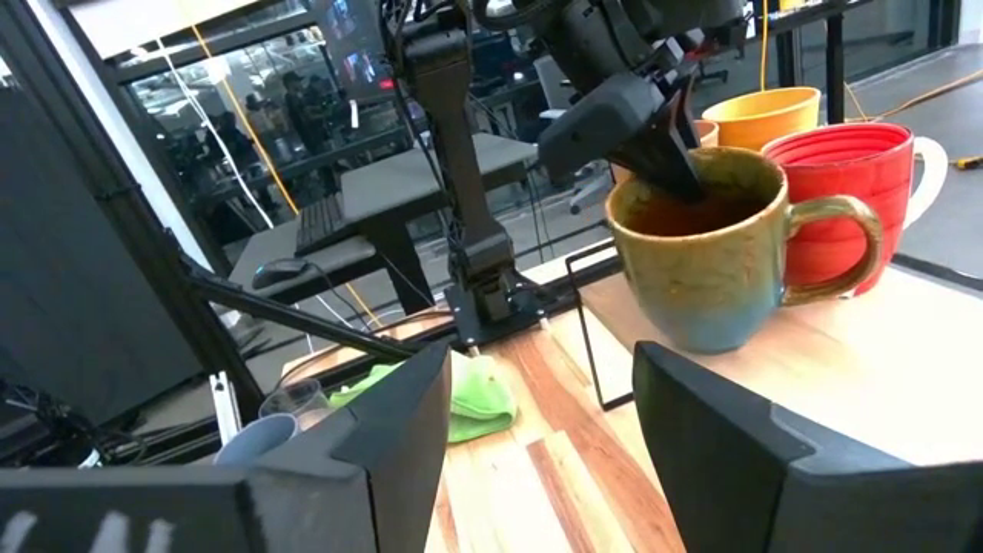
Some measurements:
With columns numbered from the left edge, is the column shift that would bring the handle at (837, 206) to the centre negative or positive?
A. positive
B. negative
Answer: B
If the right half of the photo were blacked out, could you still see the handle at (837, 206)?
A. no
B. yes
Answer: A
If the gripper sweeps from the far right of the camera view to the far left, does it pass the red mug at (871, 171) before or after passing its current position?
A. before
B. after
Answer: A
